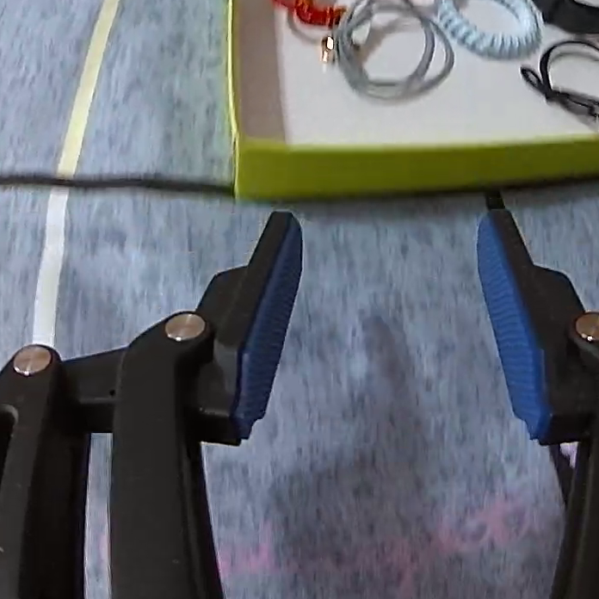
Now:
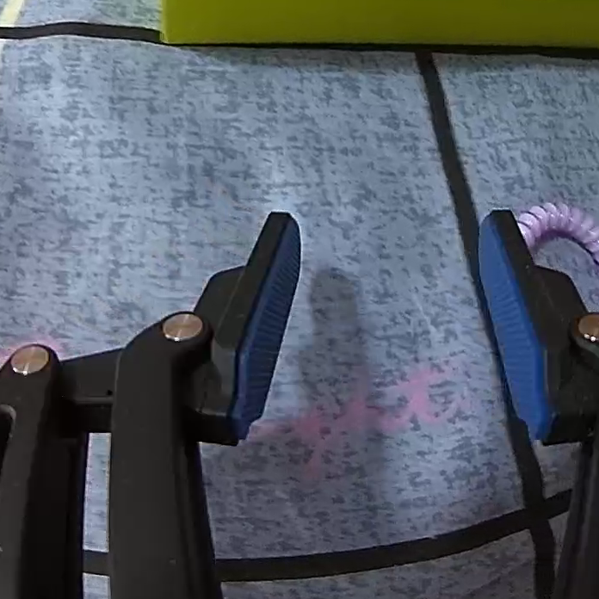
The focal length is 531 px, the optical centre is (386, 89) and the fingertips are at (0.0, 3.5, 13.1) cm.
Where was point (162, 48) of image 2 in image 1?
[236, 206]
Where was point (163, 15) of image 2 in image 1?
[236, 175]
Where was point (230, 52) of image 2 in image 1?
[304, 207]
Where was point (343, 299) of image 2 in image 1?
[428, 447]
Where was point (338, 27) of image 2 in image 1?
[412, 183]
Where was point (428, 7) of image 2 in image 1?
[499, 157]
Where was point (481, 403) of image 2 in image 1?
[548, 521]
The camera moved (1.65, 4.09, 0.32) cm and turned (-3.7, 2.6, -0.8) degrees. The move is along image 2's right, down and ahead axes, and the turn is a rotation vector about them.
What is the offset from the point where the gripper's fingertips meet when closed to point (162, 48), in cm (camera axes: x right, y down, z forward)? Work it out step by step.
Match in image 1: (236, 206)
Lens distortion: significant, but it mostly cancels in the depth
Without the rotation = (236, 206) rotated by (3.7, -2.6, 0.8) degrees = (210, 170)
Parallax in y = 170 − 48 = 122 px
Pixels from centre = 170 − 89 = 81 px
Depth = (focal length × move down − pixels from centre × move ahead) ÷ parallax = (531 × 4.09 − 81 × 0.32) ÷ 122 = (2171.79 − 25.92) ÷ 122 = 2145.87 ÷ 122 = 17.6 cm
Right of the camera ≈ -7.9 cm
Down from the camera ≈ -1.4 cm
Offset = (right, down, depth) − fingertips = (-7.9, -1.4, 17.6) − (0.0, 3.5, 13.1) = (-7.9, -4.9, 4.5) cm
Would the fingertips close on that exact spot? no
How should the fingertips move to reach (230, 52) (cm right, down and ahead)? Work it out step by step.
Match in image 1: (304, 207)
Lens distortion: small
Without the rotation = (304, 207) rotated by (3.7, -2.6, 0.8) degrees = (279, 171)
Parallax in y = 171 − 52 = 119 px
Pixels from centre = 171 − 89 = 82 px
Depth = (focal length × move down − pixels from centre × move ahead) ÷ parallax = (531 × 4.09 − 82 × 0.32) ÷ 119 = (2171.79 − 26.24) ÷ 119 = 2145.55 ÷ 119 = 18.0 cm
Right of the camera ≈ -5.5 cm
Down from the camera ≈ -1.3 cm
Offset = (right, down, depth) − fingertips = (-5.5, -1.3, 18.0) − (0.0, 3.5, 13.1) = (-5.5, -4.8, 4.9) cm
Would the fingertips close on that exact spot? no
